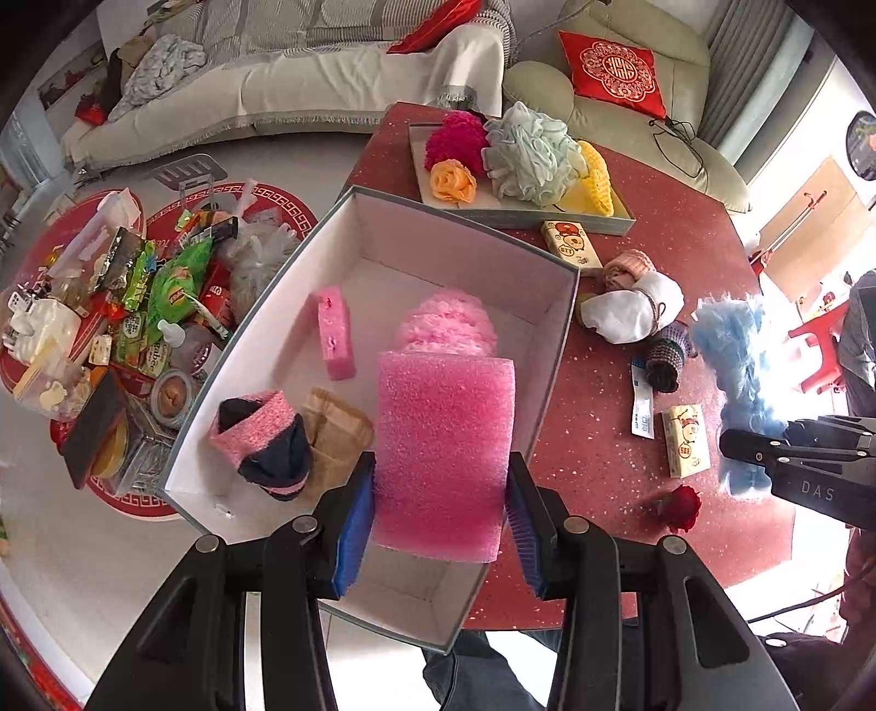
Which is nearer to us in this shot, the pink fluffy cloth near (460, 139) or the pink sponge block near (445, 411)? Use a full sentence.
Of the pink sponge block near (445, 411) and the pink fluffy cloth near (460, 139), the one nearer the lens is the pink sponge block.
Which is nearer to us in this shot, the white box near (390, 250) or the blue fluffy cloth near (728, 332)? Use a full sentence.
Of the blue fluffy cloth near (728, 332) and the white box near (390, 250), the one nearer the lens is the blue fluffy cloth.
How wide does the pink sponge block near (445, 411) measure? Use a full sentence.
The width across the pink sponge block near (445, 411) works out to 0.041m.
